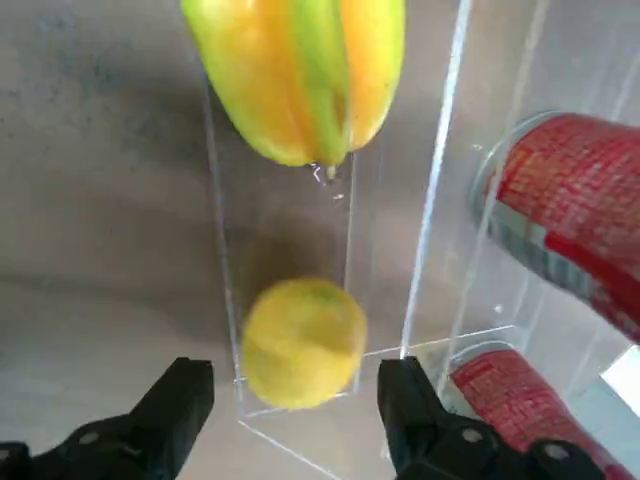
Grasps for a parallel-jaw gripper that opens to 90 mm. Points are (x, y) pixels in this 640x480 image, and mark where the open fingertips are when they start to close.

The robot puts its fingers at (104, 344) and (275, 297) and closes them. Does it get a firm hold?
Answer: No

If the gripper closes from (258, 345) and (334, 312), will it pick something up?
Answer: No

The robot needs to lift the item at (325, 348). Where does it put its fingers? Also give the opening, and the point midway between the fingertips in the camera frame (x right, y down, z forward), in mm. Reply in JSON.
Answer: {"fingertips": [[217, 357], [372, 300]], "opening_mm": 89, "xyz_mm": [-14, 46, 209]}

